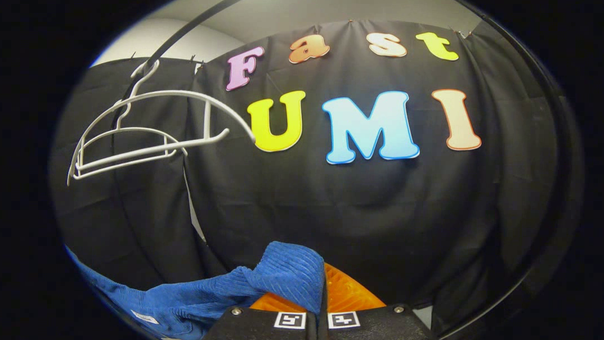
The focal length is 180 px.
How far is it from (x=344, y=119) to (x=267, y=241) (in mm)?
736

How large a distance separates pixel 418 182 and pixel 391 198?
0.13m

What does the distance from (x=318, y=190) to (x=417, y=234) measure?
478 mm

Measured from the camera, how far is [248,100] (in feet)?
3.11

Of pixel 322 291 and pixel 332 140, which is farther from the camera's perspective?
pixel 332 140

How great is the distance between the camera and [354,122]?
686 mm

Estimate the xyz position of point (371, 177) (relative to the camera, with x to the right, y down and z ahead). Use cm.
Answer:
(26.9, 3.2, 65.2)

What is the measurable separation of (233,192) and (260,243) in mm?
333

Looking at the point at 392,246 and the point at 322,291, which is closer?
the point at 322,291

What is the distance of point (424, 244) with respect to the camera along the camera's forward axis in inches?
22.56

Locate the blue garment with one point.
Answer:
(226, 296)

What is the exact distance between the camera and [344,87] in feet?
2.33

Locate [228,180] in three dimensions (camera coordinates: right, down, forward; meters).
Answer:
(-0.403, 0.056, 0.916)

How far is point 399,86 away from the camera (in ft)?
1.96

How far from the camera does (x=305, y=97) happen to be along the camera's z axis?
79.9 centimetres

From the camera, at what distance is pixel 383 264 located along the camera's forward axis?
0.62 metres

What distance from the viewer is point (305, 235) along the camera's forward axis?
744mm

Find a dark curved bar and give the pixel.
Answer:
(552, 227)

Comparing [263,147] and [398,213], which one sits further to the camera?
[263,147]
